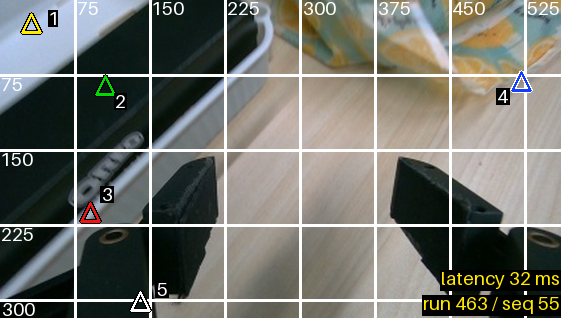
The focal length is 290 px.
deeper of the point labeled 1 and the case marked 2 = point labeled 1
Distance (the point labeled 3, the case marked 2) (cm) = 5.6
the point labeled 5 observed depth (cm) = 4.8
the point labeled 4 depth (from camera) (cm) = 19.3
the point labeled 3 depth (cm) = 12.2
